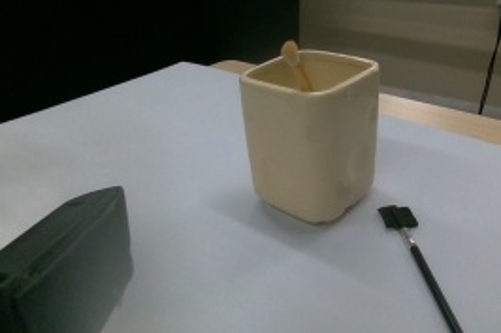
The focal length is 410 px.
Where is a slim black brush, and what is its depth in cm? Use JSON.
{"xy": [437, 298], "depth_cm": 24.8}
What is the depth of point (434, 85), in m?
1.52
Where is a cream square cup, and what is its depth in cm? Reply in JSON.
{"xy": [313, 134], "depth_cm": 27.0}
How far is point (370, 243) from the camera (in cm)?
29.9
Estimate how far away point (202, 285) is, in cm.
27.7
